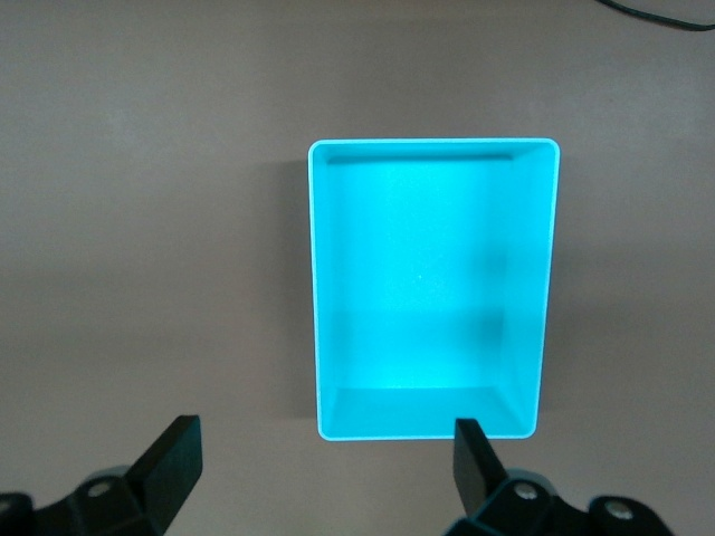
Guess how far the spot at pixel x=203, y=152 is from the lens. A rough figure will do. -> 0.47 m
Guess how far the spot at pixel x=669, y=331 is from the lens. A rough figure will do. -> 0.51 m
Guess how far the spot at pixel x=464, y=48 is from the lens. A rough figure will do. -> 0.45 m
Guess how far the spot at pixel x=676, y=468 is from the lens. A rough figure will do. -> 0.55 m
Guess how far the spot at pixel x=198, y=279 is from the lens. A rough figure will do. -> 0.50 m
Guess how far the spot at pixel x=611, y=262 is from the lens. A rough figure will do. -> 0.50 m
